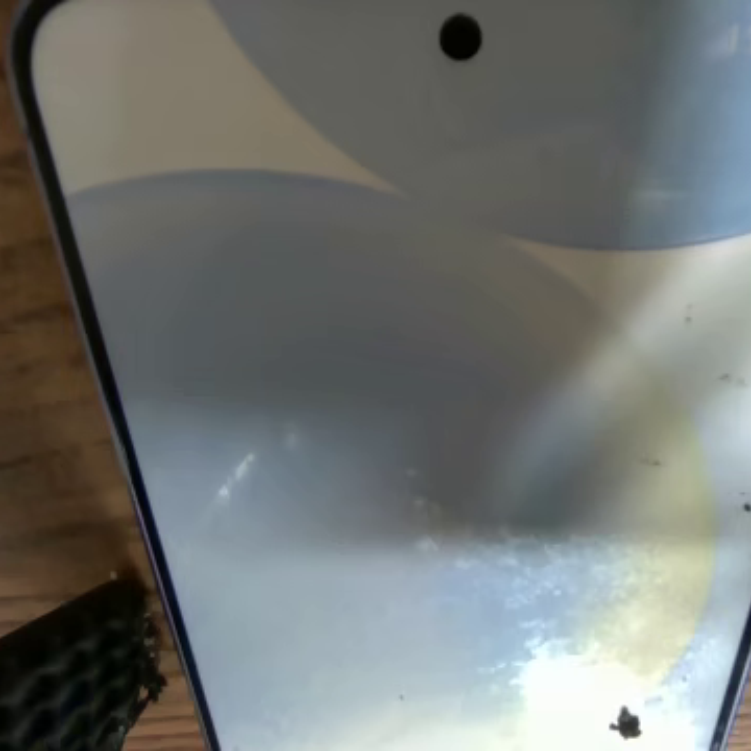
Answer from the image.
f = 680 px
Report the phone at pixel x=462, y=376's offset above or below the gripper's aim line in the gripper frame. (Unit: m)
Up: 0.04 m

